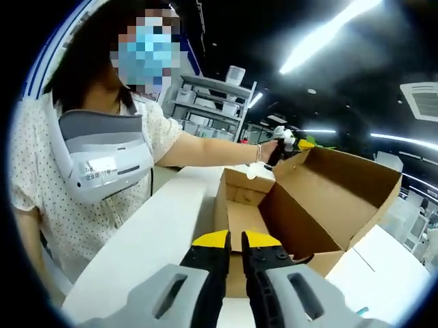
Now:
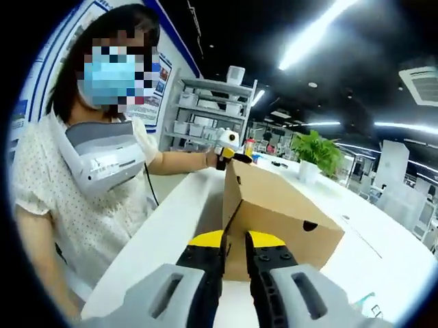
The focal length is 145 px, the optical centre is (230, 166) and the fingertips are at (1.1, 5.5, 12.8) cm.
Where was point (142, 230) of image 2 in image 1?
[126, 226]
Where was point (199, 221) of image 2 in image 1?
[196, 225]
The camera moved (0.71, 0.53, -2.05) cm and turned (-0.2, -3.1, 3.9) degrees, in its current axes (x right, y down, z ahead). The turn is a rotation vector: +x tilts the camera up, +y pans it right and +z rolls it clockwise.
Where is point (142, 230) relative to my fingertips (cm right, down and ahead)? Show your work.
In image 1: (126, 226)
Lens distortion: too large to triangulate
Estimated depth ≈ 19.2 cm
Right of the camera ≈ -14.9 cm
Down from the camera ≈ 10.8 cm
From the fingertips = (right, down, depth) - fingertips = (-14.9, 10.8, 19.2) - (1.1, 5.5, 12.8) = (-16.0, 5.3, 6.4) cm
If I closed now, would that point be between the fingertips? no
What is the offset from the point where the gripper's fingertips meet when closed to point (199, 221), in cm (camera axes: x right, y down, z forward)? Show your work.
In image 1: (196, 225)
Lens distortion: small
With the camera's turn undone = (196, 225) rotated by (0.2, 3.1, -3.9) degrees = (208, 226)
Shift in x = 208 - 199 = 9 px, too small to triangulate
Estimated depth ≈ 27.1 cm
Right of the camera ≈ -6.2 cm
Down from the camera ≈ 11.1 cm
From the fingertips = (right, down, depth) - fingertips = (-6.2, 11.1, 27.1) - (1.1, 5.5, 12.8) = (-7.3, 5.6, 14.3) cm
If I closed now, would that point be between the fingertips? no
